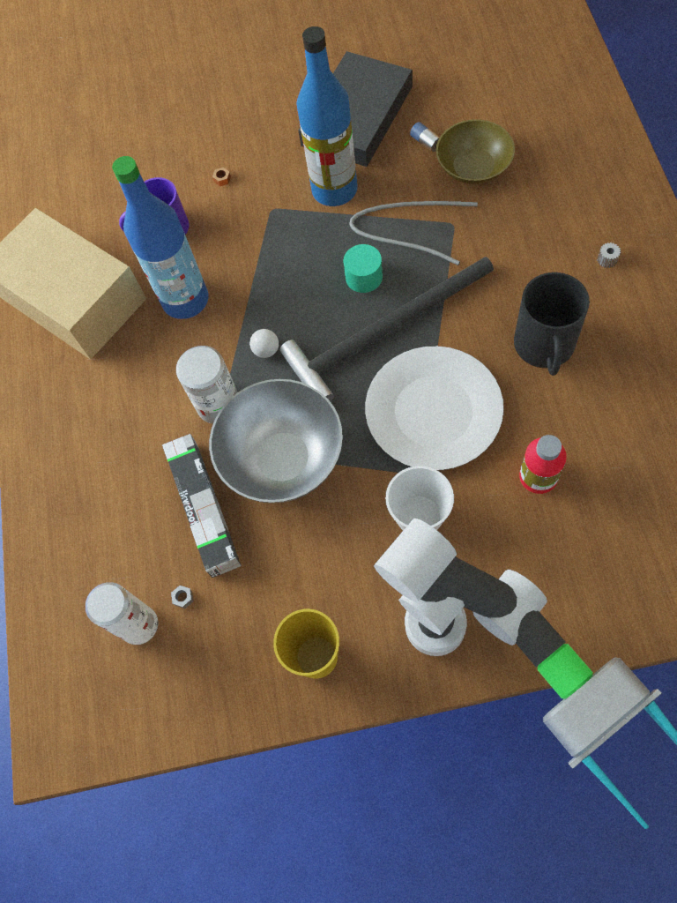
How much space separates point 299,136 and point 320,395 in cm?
51.1

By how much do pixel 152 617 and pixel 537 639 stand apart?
493 millimetres

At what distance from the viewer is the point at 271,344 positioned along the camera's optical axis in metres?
1.25

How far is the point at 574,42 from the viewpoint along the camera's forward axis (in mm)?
1474

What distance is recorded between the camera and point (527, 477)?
1.13m

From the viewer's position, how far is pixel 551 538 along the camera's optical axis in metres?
1.14

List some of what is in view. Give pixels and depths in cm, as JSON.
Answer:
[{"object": "bottle", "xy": [160, 245], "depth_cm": 115.7}, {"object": "gear", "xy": [608, 255], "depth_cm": 127.3}]

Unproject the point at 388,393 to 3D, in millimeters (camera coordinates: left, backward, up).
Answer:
(-72, -1230, 84)

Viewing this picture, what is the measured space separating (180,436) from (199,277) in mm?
245

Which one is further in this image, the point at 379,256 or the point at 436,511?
the point at 379,256

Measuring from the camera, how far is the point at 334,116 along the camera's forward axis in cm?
121.1

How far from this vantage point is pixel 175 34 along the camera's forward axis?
5.143 feet

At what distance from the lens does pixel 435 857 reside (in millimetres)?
1553

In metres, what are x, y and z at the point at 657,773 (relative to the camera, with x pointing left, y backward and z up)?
(-0.592, -1.575, -0.599)

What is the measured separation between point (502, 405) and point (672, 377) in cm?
25.0

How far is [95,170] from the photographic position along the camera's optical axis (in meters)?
1.46

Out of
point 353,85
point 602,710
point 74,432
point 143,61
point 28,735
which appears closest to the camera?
point 602,710

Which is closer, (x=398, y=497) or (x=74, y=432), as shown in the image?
(x=398, y=497)
